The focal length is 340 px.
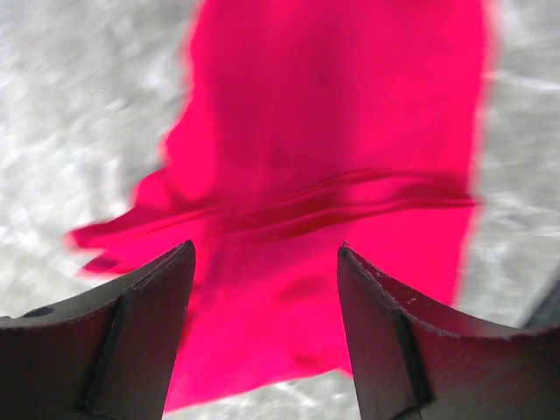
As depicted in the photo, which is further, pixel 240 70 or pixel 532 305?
pixel 532 305

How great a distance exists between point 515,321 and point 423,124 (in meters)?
0.171

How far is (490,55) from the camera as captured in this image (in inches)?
7.25

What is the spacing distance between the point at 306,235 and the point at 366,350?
4.94 inches

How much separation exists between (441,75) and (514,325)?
0.195 meters

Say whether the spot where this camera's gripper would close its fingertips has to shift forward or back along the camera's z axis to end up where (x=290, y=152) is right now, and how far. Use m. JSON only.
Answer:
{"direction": "forward", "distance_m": 0.056}

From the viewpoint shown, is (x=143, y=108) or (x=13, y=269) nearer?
(x=143, y=108)

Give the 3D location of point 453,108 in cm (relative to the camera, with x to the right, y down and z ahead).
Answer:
(10.0, -5.9, 19.5)

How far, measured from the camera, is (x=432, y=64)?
186 millimetres

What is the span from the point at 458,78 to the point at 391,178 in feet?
0.216

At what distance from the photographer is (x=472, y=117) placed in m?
0.197

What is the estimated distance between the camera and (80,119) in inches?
7.92

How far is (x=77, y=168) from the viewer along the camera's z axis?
21.3cm

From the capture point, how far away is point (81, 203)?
22.2 cm

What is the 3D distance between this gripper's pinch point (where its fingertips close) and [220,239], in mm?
84

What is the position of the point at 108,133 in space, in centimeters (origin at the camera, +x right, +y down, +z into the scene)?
(-10.2, -4.7, 20.4)

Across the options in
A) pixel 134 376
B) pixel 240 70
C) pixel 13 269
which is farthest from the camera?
pixel 13 269

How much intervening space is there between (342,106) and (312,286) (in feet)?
0.401

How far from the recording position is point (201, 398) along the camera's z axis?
0.906ft

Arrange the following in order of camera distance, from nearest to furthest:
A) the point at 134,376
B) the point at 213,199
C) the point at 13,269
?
the point at 134,376 → the point at 213,199 → the point at 13,269

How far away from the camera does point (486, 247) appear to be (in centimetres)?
22.9

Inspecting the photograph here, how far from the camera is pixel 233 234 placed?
0.740ft

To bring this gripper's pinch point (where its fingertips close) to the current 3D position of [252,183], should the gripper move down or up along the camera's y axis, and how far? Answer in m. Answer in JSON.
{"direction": "up", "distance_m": 0.036}

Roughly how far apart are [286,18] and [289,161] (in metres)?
0.076

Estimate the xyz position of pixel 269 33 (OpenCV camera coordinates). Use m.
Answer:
(-0.005, -0.094, 0.180)

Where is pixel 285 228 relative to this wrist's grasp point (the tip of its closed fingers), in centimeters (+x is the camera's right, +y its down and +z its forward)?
(1.0, -0.7, 7.3)

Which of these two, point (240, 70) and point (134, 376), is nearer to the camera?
point (134, 376)
